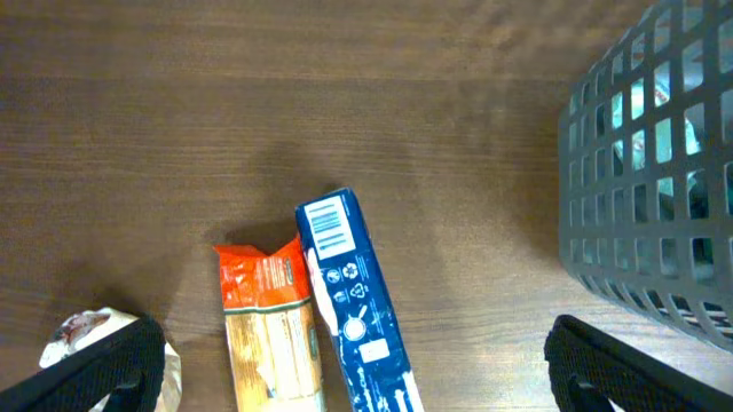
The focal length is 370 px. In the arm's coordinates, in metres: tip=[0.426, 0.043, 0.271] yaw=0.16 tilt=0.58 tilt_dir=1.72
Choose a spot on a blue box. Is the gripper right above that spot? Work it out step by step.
Blue box: at (349, 298)
Going straight down, the gripper lands at: (363, 280)
Gap right in the picture ~ -0.010 m
Gap up in the picture ~ -0.014 m
Picture right, in the arm's axes = (cos(yaw), sin(yaw)) = (cos(0.16), sin(0.16)) = (0.987, 0.159)
Picture up, in the arm's axes = (-sin(yaw), cos(yaw)) = (-0.159, 0.987)
Move = gap right * picture right + gap up * picture up = -0.010 * (0.987, 0.159) + (-0.014) * (-0.159, 0.987) = (-0.008, -0.015) m
New position = tip + move = (0.426, 0.043) + (-0.008, -0.015) = (0.418, 0.028) m
Distance to move = sqrt((-0.008)**2 + (-0.015)**2) = 0.017 m
Lined up (within 0.02 m)? 0.017 < 0.02, so yes
